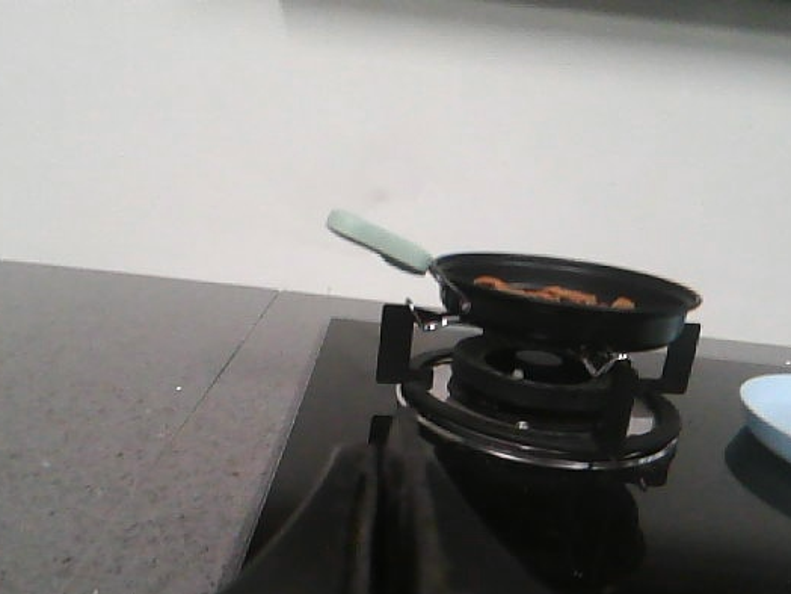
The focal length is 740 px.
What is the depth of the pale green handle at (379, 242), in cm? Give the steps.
Actual span ≈ 6.1 cm
Endpoints: (328, 217), (428, 267)
Span in pixels = √((428 − 328)² + (267 − 217)²) = 112 px
Distance from the camera = focal length × actual span / span in pixels = 740 × 6.1 / 112 = 40.3 cm
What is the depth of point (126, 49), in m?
0.681
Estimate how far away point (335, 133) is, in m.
0.701
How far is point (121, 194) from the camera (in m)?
0.719
